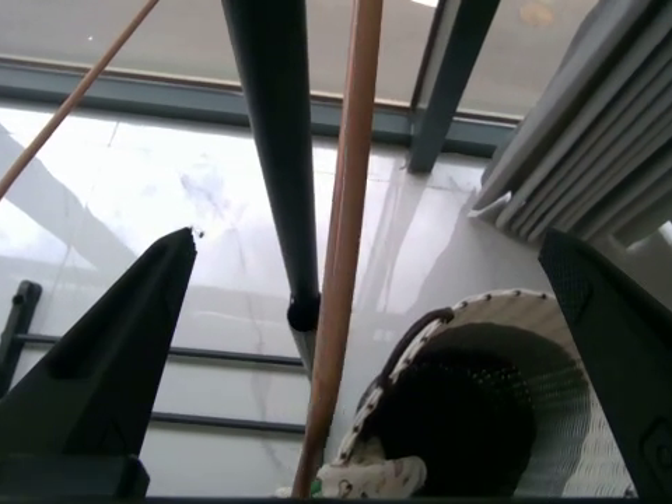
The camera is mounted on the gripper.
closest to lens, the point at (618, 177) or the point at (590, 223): the point at (618, 177)
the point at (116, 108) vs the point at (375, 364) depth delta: 182 mm
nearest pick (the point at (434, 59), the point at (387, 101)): the point at (434, 59)
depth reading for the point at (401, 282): 1081 mm
